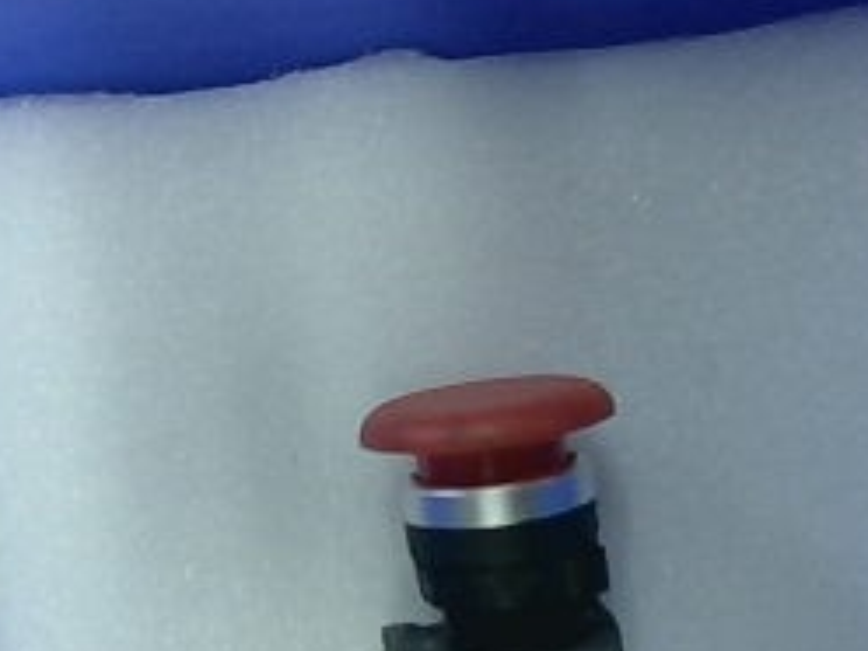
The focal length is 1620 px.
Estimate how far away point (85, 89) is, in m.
0.26
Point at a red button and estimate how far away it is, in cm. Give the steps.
Pixel: (484, 432)
Edge pixels: (365, 444), (599, 421)
Size in pixels = √((599 − 365)² + (444 − 421)²) = 235 px
Real size ≈ 3.4 cm
Distance from the camera = focal length × real size / size in pixels = 1620 × 3.4 / 235 = 23.4 cm
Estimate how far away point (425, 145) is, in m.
0.26
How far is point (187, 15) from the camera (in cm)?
24.6
